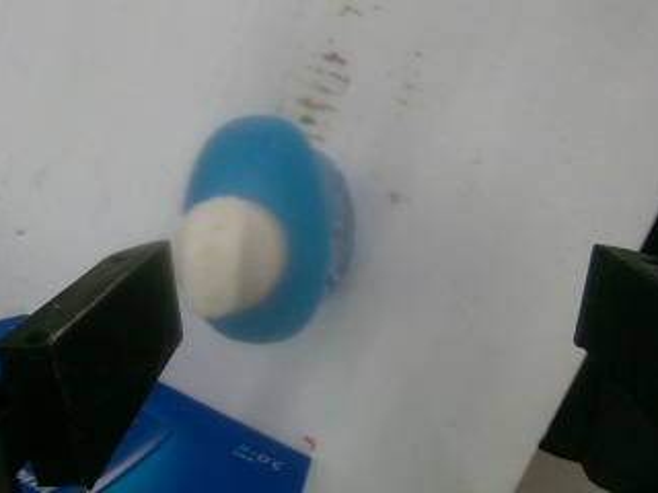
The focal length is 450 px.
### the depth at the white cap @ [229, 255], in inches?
4.7in.

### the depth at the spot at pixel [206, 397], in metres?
0.331m.

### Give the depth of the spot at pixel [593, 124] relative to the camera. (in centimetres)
28.7cm.

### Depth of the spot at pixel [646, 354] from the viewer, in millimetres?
78mm.

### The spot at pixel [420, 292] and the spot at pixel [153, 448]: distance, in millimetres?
195mm.

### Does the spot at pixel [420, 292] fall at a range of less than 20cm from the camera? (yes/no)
No.

